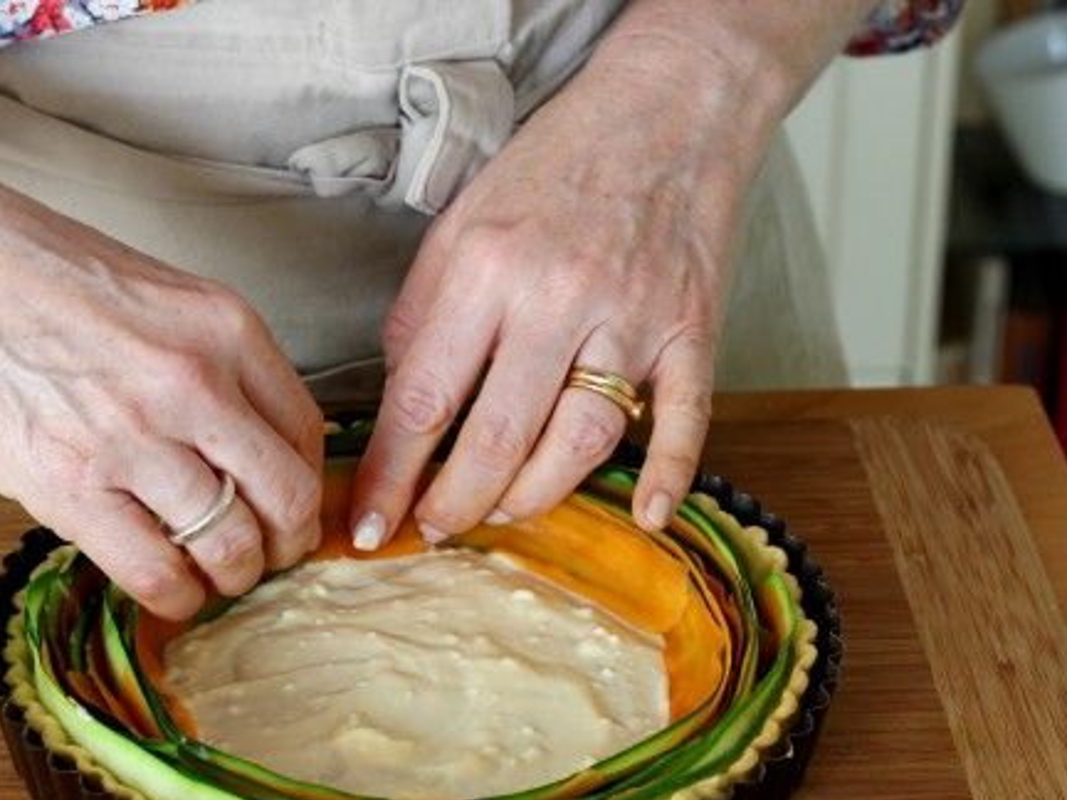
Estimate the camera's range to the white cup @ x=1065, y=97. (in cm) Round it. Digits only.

182

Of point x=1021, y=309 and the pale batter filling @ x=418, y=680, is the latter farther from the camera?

Nope.

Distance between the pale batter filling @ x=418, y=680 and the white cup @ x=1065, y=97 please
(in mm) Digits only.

924

